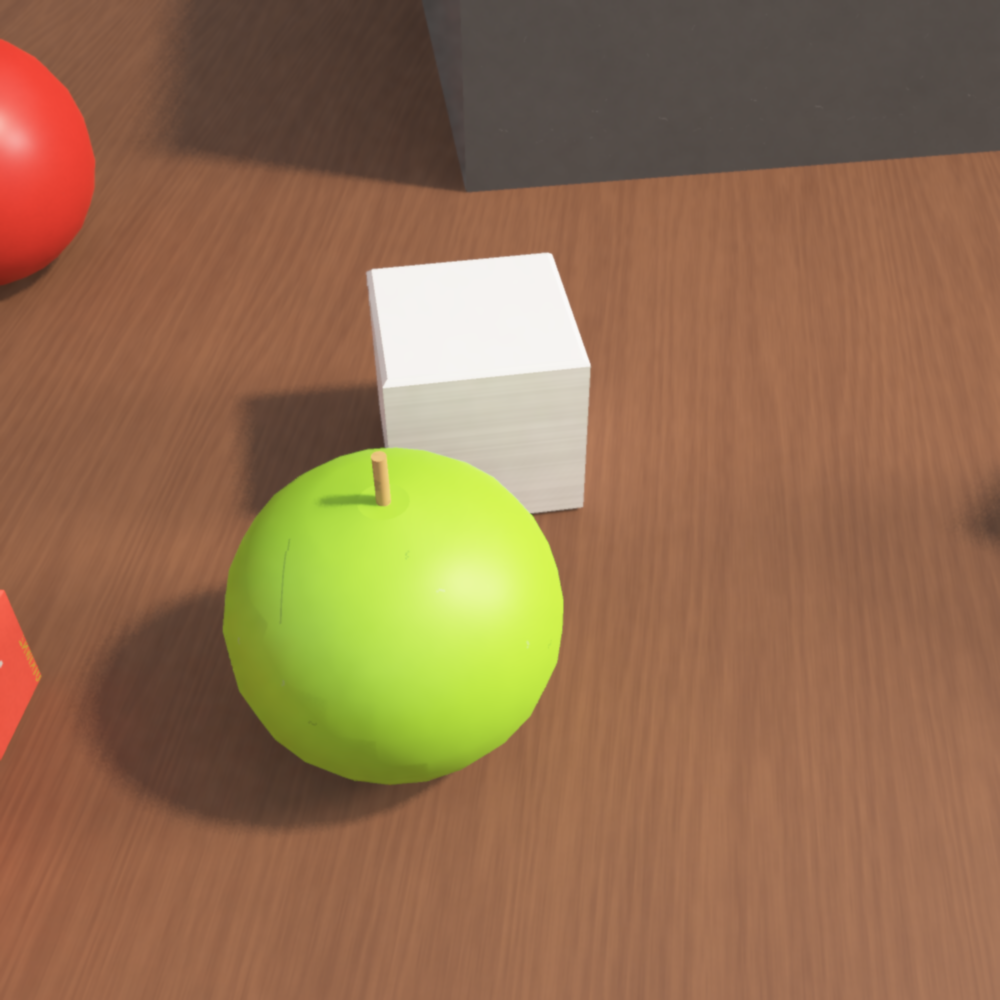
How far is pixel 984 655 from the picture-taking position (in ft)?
0.824

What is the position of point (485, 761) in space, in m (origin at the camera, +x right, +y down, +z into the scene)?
(-0.003, 0.050, 0.234)

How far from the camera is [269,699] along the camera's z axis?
0.667 feet

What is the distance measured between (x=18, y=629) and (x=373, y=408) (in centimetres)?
10.8

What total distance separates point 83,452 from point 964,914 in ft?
0.723

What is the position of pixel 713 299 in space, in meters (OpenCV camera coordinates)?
(0.061, -0.057, 0.345)

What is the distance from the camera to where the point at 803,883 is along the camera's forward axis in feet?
0.704

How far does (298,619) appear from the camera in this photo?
196mm

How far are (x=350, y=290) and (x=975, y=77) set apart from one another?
211 millimetres

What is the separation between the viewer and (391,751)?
20.1 cm

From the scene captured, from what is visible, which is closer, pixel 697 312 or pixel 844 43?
pixel 697 312

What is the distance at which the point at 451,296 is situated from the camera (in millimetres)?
271

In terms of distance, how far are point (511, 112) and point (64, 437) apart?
6.59 inches

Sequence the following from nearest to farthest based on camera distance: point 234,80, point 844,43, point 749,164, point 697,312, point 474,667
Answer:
point 474,667 < point 697,312 < point 844,43 < point 749,164 < point 234,80

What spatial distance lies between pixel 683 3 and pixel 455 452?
175mm

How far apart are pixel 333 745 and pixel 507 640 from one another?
0.034m

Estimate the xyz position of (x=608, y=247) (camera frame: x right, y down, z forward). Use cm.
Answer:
(3.3, -7.6, 36.5)

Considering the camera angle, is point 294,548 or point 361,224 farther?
point 361,224

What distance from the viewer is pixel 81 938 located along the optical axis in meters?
0.208

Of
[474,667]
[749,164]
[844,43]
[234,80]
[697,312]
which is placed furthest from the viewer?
[234,80]

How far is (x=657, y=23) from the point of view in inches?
14.15

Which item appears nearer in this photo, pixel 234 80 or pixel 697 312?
pixel 697 312

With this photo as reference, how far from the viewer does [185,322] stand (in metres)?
0.339
